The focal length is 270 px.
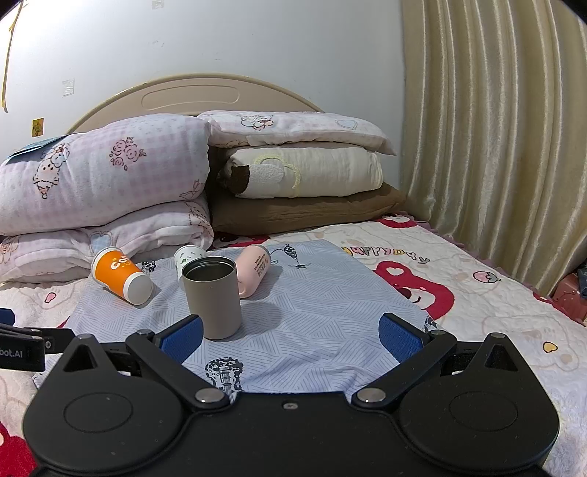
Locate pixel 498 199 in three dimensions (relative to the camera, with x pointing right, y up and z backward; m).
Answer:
(0.760, 0.206, -0.760)

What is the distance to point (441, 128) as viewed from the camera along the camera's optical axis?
103.2cm

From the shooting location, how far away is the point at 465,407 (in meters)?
0.05

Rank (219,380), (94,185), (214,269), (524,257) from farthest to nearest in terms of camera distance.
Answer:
(524,257), (94,185), (214,269), (219,380)

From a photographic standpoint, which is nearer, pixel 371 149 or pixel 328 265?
pixel 328 265

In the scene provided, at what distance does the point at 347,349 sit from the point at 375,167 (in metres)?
0.64

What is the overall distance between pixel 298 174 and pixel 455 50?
988 mm

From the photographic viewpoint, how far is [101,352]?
6.8cm

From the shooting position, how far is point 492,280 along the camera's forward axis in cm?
55.0

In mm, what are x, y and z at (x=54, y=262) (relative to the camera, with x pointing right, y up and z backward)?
(-548, -16, -467)

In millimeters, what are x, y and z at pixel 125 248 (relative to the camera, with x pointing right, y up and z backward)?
(-366, 17, -538)

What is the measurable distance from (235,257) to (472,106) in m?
1.11

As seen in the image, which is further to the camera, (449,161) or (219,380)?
(449,161)

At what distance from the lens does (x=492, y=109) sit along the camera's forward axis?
714 mm

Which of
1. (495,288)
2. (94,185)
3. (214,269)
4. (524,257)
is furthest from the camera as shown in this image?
(524,257)

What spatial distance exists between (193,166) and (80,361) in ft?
1.86

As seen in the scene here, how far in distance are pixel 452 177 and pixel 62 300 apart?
1.44 m

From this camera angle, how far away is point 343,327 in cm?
40.6

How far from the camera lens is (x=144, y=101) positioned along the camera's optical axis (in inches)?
33.90

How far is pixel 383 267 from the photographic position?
0.63m

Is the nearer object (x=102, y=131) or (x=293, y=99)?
(x=102, y=131)

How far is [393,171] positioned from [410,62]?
2.100ft

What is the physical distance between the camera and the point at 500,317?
42.7 centimetres
